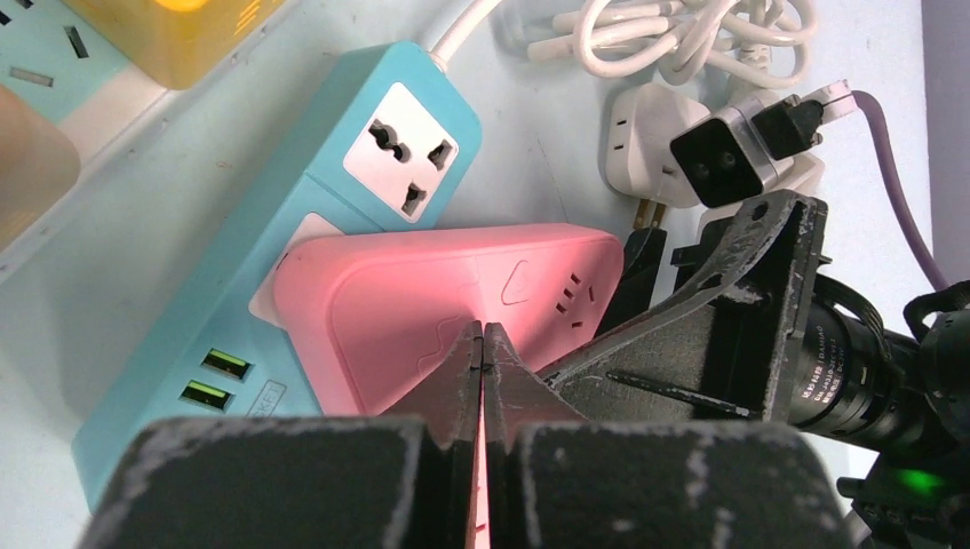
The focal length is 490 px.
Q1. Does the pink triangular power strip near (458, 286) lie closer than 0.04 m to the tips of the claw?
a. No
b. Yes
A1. b.

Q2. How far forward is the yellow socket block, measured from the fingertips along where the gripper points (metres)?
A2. 0.015 m

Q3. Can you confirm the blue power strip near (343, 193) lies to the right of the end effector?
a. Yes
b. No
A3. b.

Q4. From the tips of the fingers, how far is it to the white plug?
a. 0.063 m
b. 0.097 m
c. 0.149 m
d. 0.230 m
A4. c.

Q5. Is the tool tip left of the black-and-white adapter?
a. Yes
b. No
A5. a.

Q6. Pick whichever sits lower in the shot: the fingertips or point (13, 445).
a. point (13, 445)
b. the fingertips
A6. a.

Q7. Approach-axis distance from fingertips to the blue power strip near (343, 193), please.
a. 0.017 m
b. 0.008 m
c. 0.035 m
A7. c.

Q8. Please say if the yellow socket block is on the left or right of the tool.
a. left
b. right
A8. a.

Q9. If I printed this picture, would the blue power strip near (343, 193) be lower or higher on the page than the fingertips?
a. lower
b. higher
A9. b.

